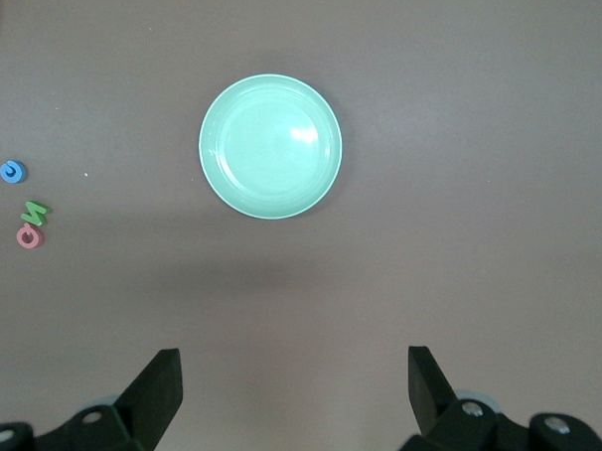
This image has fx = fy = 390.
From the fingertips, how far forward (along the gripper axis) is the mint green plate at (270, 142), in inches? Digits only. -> 15.8
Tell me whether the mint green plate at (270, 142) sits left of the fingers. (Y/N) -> Y.
